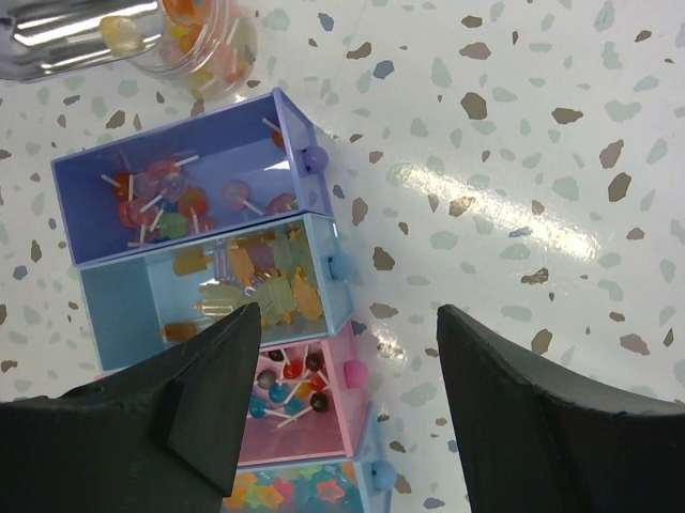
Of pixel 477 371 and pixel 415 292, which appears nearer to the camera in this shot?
pixel 477 371

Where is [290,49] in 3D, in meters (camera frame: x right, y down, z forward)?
(-0.046, -0.162, 0.317)

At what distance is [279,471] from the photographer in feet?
1.092

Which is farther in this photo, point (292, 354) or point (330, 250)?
point (292, 354)

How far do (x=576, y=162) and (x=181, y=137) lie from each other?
272mm

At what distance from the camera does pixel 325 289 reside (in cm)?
25.3

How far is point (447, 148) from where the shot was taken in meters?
0.303

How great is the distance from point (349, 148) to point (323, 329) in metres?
0.138

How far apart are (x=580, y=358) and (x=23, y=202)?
475 millimetres

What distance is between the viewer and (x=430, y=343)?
0.315 meters

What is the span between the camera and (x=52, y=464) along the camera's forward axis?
2.03 inches

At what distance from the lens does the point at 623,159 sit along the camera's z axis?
0.930ft

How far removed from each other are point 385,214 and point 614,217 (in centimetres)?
15.8

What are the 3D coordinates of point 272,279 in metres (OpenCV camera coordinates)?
(-0.059, 0.012, 0.318)

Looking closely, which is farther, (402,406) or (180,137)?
(402,406)

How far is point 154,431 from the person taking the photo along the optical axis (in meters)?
0.070

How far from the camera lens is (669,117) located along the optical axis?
27.7 cm

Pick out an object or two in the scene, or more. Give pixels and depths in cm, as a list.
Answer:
- scoop [64,32]: 24.0 cm
